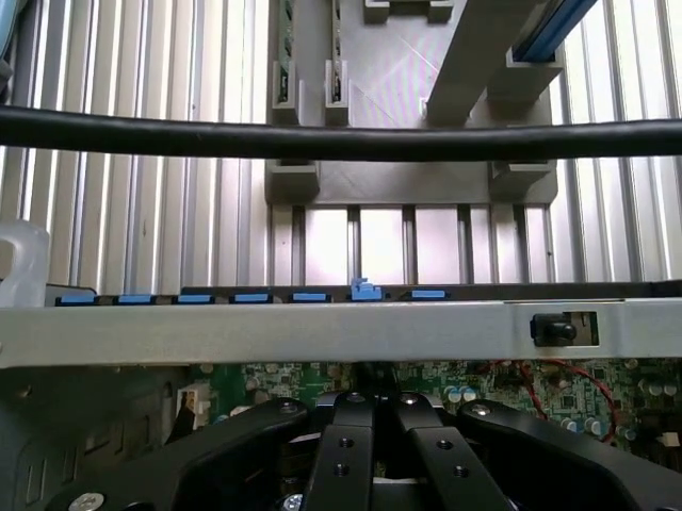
Question: Find the motherboard. Give the pixel, then the depth in centimeters.
Answer: 575,388, 26.3 cm

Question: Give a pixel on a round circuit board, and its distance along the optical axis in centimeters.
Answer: I don't see a round circuit board.

